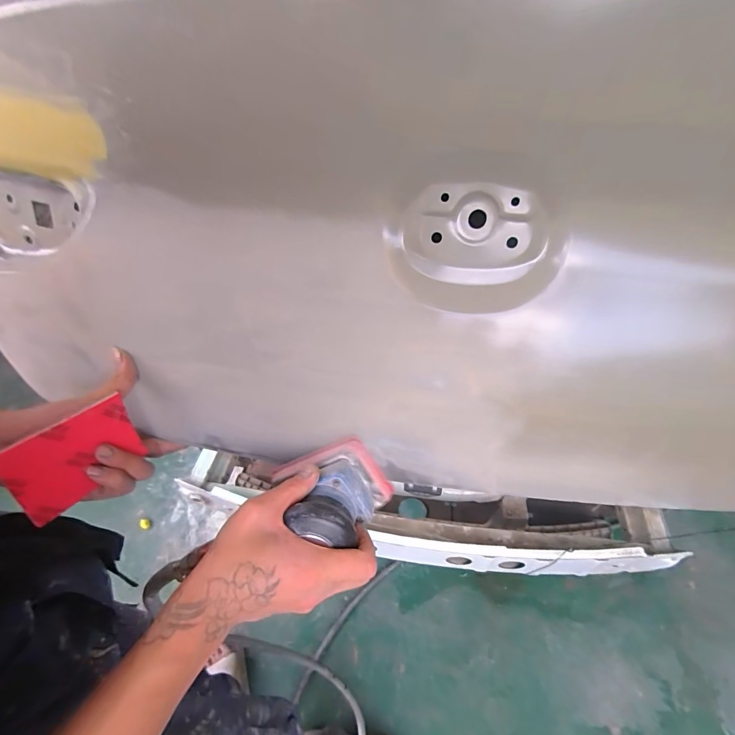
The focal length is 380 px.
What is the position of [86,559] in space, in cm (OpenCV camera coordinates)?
(-29.6, 20.4, 39.7)

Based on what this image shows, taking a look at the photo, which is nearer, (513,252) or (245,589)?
(245,589)

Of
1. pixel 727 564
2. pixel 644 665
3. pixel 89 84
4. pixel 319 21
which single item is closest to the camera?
pixel 319 21

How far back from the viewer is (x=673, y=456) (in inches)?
12.25

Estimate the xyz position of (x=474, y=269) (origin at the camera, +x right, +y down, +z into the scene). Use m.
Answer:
(0.083, -0.075, 0.299)

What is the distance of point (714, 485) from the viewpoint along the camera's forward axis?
12.47 inches

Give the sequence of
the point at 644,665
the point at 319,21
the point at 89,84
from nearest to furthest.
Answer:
the point at 319,21 < the point at 89,84 < the point at 644,665

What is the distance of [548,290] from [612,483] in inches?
7.47

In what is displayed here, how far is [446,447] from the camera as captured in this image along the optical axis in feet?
1.12

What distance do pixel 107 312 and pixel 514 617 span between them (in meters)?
1.22

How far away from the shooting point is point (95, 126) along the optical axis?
30.8cm

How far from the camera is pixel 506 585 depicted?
1095mm

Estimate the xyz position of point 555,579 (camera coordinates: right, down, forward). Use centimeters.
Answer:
(56.3, 63.8, 109.6)

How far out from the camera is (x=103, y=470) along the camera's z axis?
1.112ft

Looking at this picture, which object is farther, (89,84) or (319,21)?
(89,84)

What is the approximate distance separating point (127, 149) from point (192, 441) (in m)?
0.26

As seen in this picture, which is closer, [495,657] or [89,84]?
[89,84]

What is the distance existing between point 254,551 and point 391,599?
98.1 centimetres

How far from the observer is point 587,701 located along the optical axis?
2.967 feet

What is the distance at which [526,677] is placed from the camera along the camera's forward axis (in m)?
0.95

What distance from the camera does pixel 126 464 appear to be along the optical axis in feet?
1.16

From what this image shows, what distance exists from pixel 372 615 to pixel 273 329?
104.6 centimetres

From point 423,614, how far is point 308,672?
351mm
